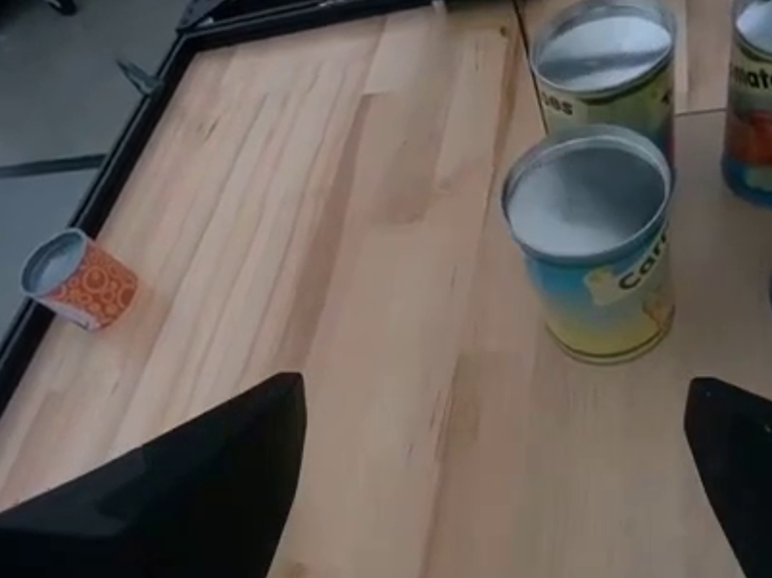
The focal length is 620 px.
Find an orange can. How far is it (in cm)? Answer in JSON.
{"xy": [81, 279], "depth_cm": 50.0}
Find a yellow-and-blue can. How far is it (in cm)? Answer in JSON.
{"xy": [588, 240], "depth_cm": 24.4}
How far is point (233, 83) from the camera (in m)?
0.669
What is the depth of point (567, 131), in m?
0.276
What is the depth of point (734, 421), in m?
0.092
